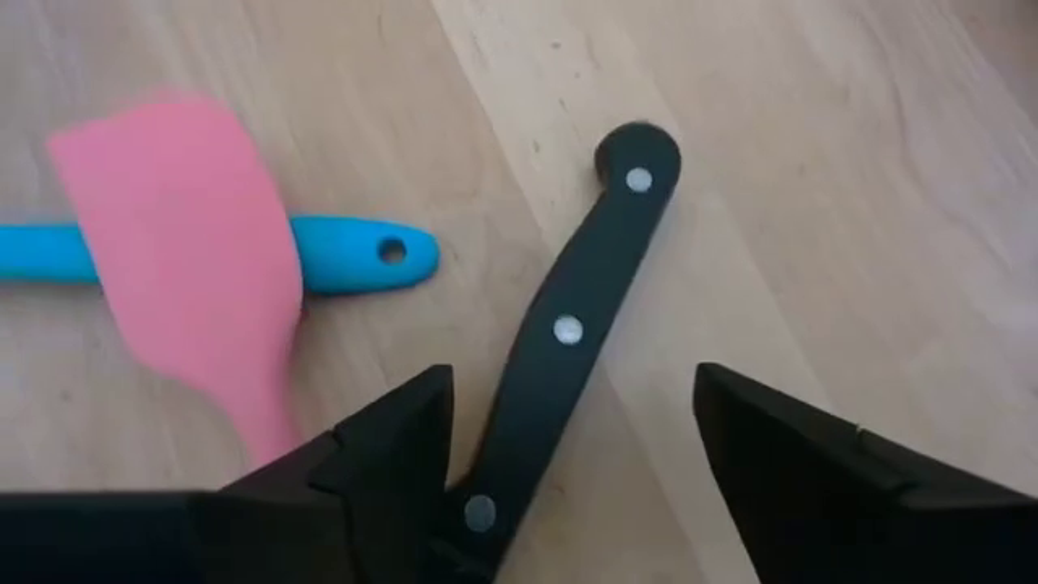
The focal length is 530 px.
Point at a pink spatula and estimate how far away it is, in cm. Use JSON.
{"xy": [197, 244], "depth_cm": 10.8}
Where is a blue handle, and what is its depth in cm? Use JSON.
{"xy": [365, 252], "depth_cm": 11.8}
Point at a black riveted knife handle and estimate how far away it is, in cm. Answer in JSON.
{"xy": [566, 325], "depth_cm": 10.7}
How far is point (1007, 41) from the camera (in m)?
0.153
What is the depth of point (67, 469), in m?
0.111
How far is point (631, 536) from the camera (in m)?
0.116
